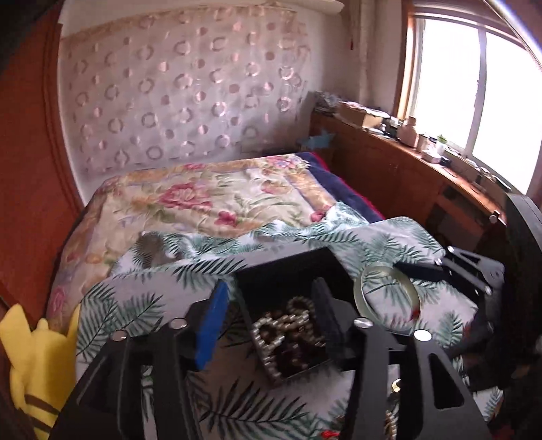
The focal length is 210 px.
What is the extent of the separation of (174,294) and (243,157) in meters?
1.967

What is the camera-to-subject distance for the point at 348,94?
1.801 meters

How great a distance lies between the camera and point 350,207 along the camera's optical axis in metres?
0.978

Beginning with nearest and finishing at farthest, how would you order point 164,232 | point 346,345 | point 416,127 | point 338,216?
point 346,345 < point 164,232 < point 338,216 < point 416,127

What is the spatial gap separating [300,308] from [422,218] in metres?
1.355

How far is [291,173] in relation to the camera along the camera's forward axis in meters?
1.237

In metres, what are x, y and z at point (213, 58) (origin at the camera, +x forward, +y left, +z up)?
(1.362, 0.493, 1.407)

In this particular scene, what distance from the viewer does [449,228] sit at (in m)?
1.035

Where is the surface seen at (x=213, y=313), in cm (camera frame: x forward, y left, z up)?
(9.2, 2.8, -4.5)

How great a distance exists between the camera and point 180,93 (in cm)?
144.8

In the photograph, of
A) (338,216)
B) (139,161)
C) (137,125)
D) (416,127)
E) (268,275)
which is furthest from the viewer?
(139,161)

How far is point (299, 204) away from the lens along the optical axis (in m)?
0.968

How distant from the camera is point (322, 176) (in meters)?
1.227

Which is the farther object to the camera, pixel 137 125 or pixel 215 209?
pixel 137 125

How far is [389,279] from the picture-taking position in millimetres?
289

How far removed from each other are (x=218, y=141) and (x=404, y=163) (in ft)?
5.287

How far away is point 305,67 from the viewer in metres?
1.673

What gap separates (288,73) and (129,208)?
179.5 cm

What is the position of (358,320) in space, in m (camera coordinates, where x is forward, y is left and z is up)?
(0.078, -0.038, -0.043)

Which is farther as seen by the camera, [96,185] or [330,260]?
[96,185]

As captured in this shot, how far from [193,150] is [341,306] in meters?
2.020

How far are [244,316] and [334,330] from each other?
0.420ft
